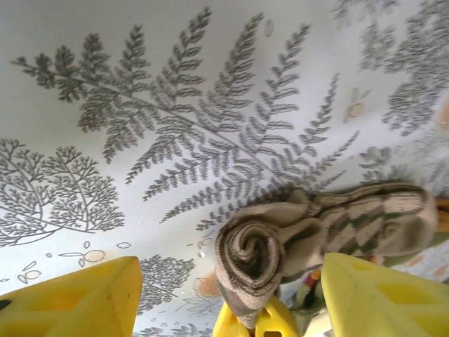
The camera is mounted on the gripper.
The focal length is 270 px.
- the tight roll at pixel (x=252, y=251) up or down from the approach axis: down
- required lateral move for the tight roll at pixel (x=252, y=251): right
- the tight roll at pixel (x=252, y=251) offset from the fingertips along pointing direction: 37 millimetres
